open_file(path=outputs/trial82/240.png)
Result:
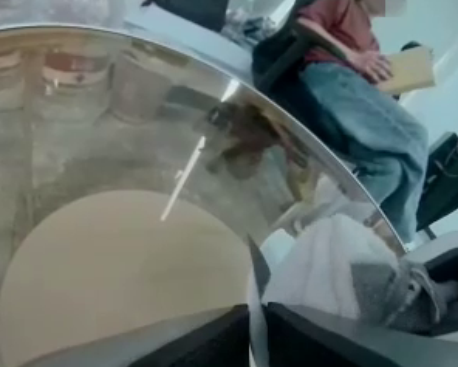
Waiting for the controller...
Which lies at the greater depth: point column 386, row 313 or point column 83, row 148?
point column 83, row 148
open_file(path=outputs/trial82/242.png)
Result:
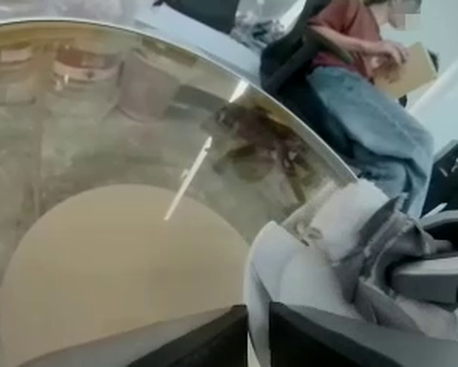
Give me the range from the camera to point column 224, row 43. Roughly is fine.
around 1130 mm
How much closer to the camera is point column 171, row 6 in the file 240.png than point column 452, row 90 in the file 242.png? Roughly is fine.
818 mm
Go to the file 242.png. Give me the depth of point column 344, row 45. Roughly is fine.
around 741 mm
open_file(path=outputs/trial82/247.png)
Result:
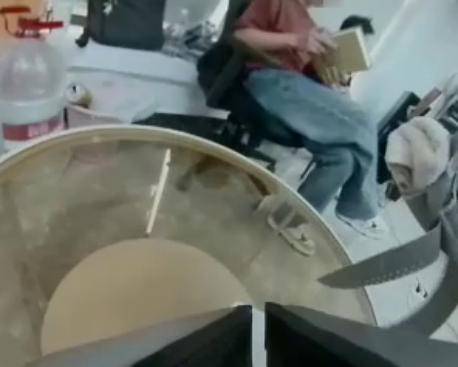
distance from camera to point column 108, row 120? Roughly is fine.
around 828 mm
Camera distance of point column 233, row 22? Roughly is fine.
around 927 mm
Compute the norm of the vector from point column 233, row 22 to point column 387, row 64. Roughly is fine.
around 2104 mm
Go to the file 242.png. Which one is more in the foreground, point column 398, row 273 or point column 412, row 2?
point column 398, row 273
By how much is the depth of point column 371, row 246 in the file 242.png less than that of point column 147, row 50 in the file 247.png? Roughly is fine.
950 mm
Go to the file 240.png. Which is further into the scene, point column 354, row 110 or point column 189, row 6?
point column 189, row 6
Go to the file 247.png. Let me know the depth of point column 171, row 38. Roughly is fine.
around 1137 mm
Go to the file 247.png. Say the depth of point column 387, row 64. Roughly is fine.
around 2049 mm
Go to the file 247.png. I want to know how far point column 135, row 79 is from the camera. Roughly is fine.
around 1119 mm
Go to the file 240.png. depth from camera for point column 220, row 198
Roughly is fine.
around 517 mm
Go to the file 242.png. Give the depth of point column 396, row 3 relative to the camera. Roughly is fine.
around 837 mm
